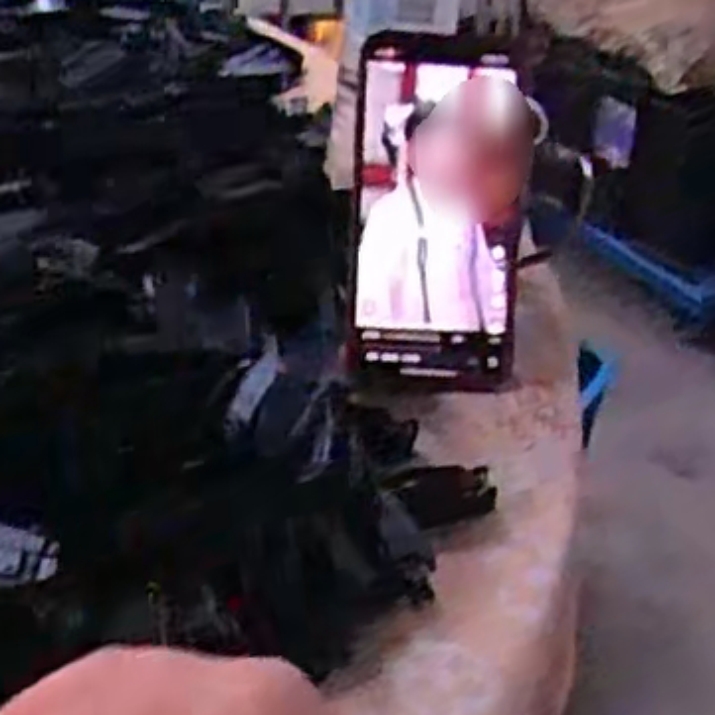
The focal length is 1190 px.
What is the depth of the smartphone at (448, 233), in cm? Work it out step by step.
Edges: (426, 34), (394, 377)
Physical size parallel to the image plane ≈ 15.5 cm
Apparent size = √((426 − 394)² + (377 − 34)²) = 344 px
Depth = focal length × physical size ÷ apparent size = 1190 × 15.5 ÷ 344 = 53.6 cm
